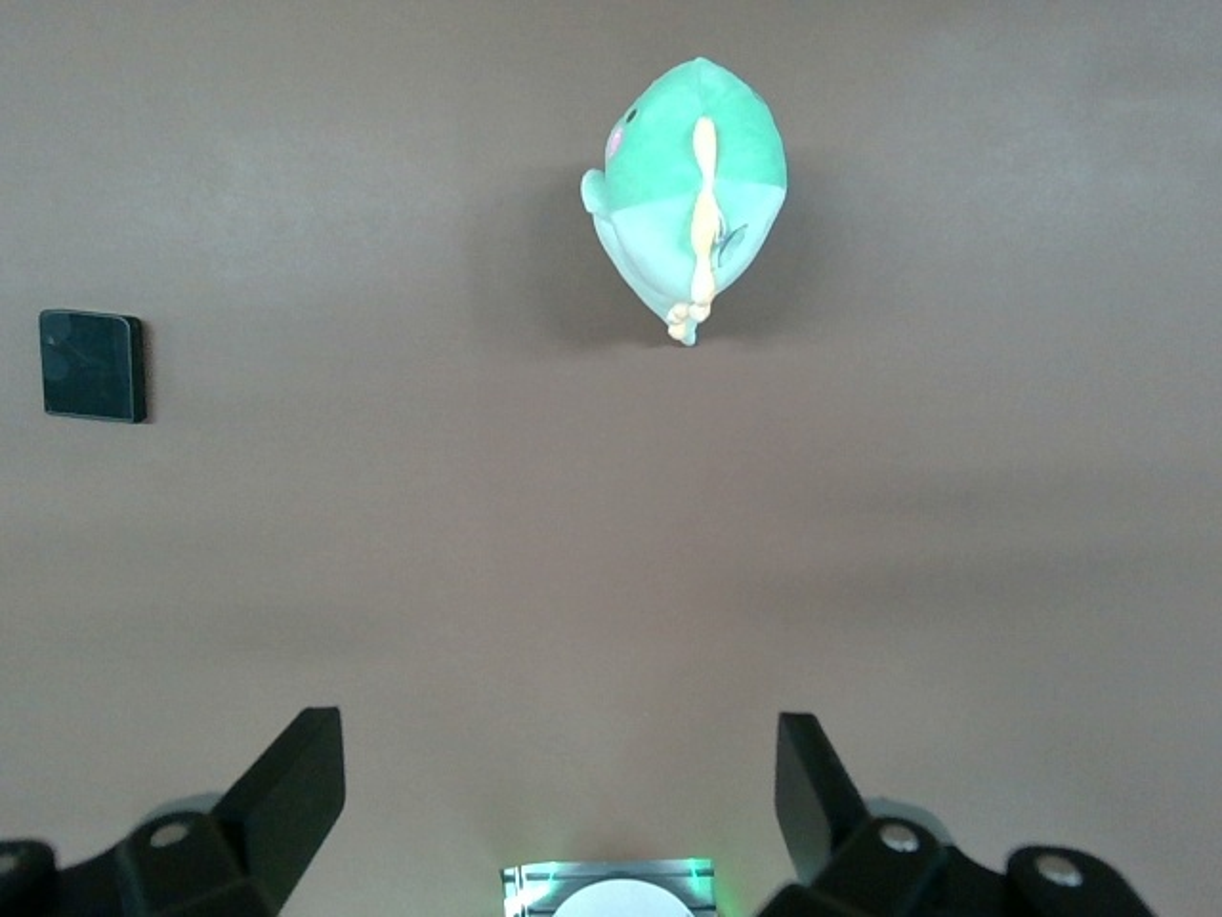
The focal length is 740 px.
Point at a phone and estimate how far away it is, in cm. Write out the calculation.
Location: (94, 365)
Endpoints: (92, 312), (92, 419)
Apparent size = 419 - 312 = 107 px
True size ≈ 8.5 cm
Depth = focal length * true size / apparent size = 740 * 8.5 / 107 = 58.8 cm
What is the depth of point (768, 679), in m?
0.636
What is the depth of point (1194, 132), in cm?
54.3
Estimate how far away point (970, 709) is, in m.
0.639
